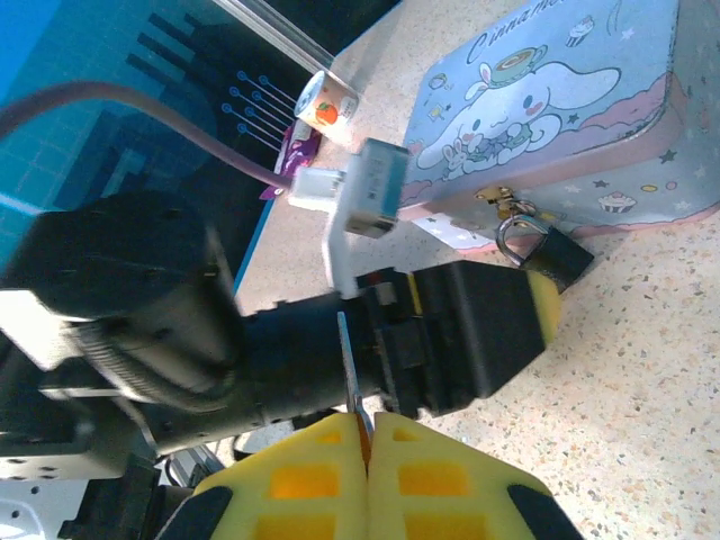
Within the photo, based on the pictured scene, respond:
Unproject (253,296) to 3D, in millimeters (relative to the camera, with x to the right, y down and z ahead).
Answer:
(-163, 33, 664)

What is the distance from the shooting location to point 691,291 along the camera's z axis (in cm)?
19.9

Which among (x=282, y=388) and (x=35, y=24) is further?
(x=35, y=24)

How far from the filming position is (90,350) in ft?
0.42

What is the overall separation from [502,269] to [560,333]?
0.08m

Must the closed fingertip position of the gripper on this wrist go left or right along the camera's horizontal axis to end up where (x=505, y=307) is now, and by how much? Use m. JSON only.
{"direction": "right", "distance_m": 0.060}

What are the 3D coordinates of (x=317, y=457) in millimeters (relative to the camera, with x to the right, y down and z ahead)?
(-7, 30, 72)

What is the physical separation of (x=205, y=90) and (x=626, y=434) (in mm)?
820

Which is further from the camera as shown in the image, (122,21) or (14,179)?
(122,21)

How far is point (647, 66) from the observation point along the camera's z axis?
0.18m

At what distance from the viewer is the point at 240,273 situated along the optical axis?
2.632ft

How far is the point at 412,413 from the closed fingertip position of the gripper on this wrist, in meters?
0.09

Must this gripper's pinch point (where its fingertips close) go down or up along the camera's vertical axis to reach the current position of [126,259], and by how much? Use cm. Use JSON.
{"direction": "up", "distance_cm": 3.9}

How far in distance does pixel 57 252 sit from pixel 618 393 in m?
0.24

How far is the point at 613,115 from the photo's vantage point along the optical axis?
0.592ft

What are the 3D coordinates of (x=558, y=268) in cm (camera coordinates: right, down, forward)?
(10.8, -0.3, 24.2)

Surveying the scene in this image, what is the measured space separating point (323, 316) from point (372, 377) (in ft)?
0.11

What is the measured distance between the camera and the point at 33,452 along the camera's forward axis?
0.16m

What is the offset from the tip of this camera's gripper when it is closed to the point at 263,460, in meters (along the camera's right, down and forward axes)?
(-0.017, -0.004, -0.022)

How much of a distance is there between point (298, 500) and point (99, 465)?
6.22 inches

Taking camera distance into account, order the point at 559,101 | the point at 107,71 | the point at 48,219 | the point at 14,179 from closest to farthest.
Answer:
1. the point at 48,219
2. the point at 559,101
3. the point at 14,179
4. the point at 107,71

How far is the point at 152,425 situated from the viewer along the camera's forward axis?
0.17m

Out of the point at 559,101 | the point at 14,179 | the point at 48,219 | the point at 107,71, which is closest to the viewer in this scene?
the point at 48,219

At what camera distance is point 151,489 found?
16.10 inches

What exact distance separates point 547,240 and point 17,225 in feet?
2.36

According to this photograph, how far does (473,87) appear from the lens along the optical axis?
0.27 meters
